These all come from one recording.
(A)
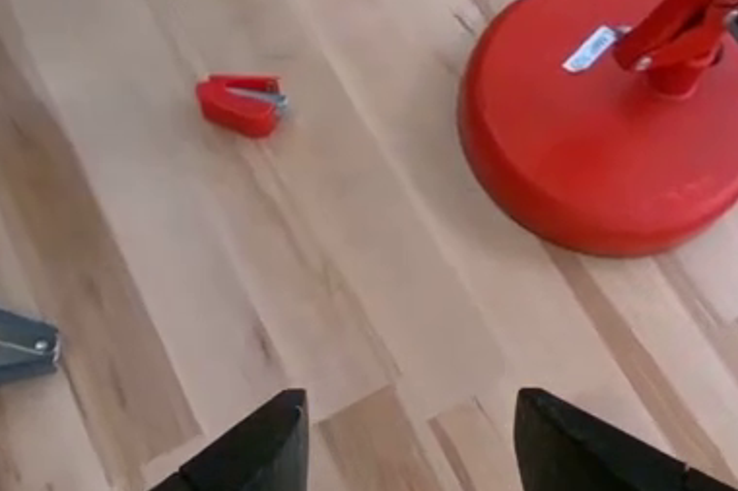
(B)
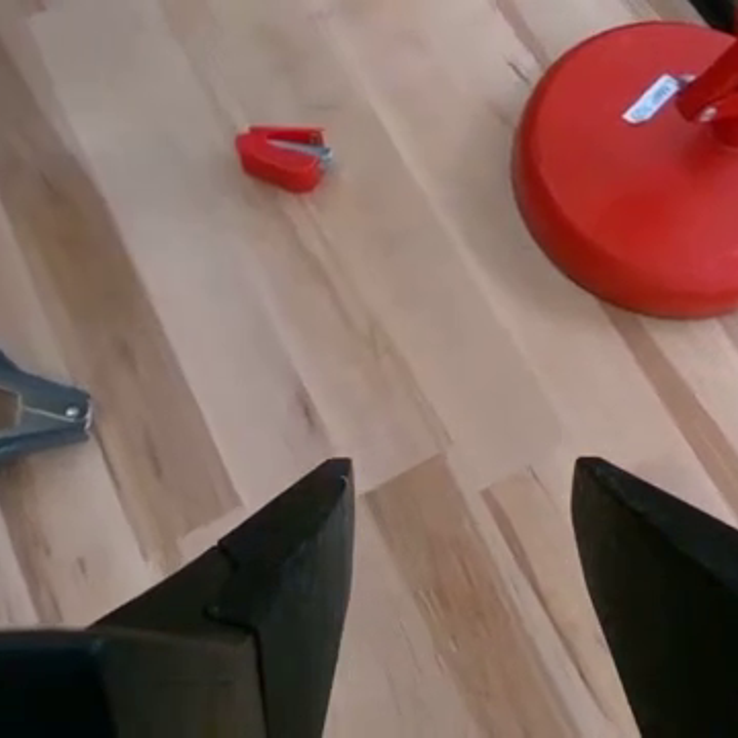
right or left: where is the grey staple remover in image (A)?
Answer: Left
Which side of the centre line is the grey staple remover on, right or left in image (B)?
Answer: Left
